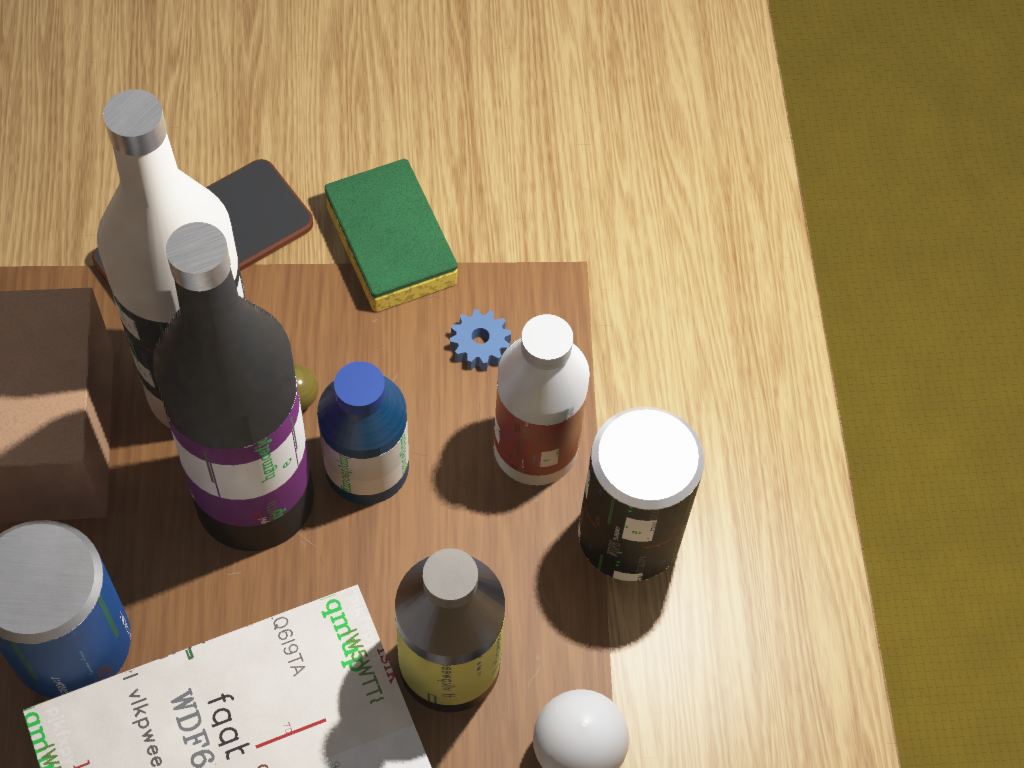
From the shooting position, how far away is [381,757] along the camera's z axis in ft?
3.370

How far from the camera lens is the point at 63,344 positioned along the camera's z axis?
3.569ft

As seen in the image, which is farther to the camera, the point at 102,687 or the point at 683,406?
the point at 683,406

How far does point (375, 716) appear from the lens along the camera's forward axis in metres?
1.038

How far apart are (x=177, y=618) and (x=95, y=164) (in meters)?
0.351

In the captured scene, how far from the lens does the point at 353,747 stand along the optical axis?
3.377 feet

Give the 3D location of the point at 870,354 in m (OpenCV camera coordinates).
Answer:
(0.420, -0.035, 2.069)

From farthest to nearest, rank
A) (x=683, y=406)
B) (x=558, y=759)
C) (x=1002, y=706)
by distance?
(x=1002, y=706), (x=683, y=406), (x=558, y=759)

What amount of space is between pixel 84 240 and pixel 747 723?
21.87 inches

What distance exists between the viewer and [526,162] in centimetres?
126.6

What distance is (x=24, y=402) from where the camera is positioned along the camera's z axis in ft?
3.506

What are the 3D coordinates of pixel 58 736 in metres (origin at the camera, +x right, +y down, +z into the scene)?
(-0.264, 0.205, 1.027)

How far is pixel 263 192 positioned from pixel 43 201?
15.5cm

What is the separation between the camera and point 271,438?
0.995 metres

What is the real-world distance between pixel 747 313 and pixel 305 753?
0.429m

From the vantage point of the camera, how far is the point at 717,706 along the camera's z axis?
1.083 m

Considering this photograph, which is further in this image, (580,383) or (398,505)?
(398,505)
